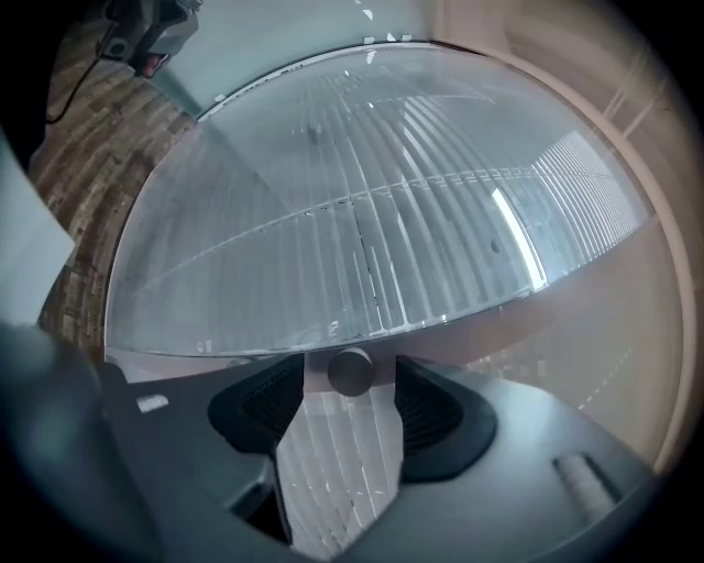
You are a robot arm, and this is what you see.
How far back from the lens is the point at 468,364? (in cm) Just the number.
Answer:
9.7
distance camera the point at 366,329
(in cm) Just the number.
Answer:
13.1
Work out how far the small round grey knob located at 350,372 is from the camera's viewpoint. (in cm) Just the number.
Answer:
9.9
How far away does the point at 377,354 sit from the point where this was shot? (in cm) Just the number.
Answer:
11.1
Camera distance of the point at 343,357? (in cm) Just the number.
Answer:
10.2
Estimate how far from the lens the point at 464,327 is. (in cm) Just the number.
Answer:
10.6
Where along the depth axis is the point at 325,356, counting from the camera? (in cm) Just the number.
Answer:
11.6
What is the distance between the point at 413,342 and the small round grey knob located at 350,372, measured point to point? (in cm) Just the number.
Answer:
4.8
